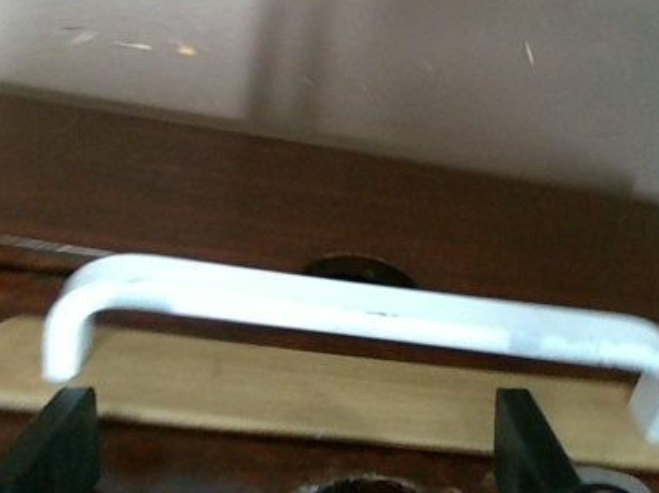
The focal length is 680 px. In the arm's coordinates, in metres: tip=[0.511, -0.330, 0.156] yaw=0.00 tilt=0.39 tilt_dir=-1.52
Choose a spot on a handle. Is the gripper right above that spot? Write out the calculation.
Handle: at (294, 432)
Spot straight below the gripper: (298, 370)
Gap right in the picture ≈ 0.000 m
Gap up in the picture ≈ -0.006 m
Picture right, in the arm's axes = (cos(yaw), sin(yaw)) = (cos(0.00), sin(0.00)) = (1.000, 0.000)
Picture up, in the arm's axes = (-sin(yaw), cos(yaw)) = (0.000, 1.000)
Move = gap right * picture right + gap up * picture up = 0.000 * (1.000, 0.000) + (-0.006) * (0.000, 1.000) = (0.000, -0.006) m
Goal = tip + move = (0.511, -0.330) + (0.000, -0.006) = (0.511, -0.336) m
Length of the move = sqrt(0.000^2 + (-0.006)^2) = 0.006 m
Lined up (within 0.02 m)? 0.006 < 0.02, so yes
